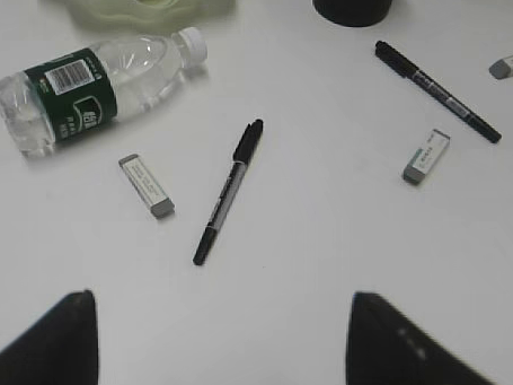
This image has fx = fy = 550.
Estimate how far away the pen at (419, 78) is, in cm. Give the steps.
True size ≈ 13.6 cm
Endpoints: (376, 45), (499, 140)
Size in the image = sqrt((499 - 376)^2 + (140 - 45)^2) = 155 px
Distance from the camera = focal length * true size / size in the image = 550 * 13.6 / 155 = 48.3 cm
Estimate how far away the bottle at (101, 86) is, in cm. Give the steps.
True size ≈ 17.3 cm
Endpoints: (6, 123), (205, 48)
Size in the image = sqrt((205 - 6)^2 + (123 - 48)^2) = 213 px
Distance from the camera = focal length * true size / size in the image = 550 * 17.3 / 213 = 44.7 cm
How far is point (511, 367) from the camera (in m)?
0.355
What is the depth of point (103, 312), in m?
0.368
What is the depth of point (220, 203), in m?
0.411
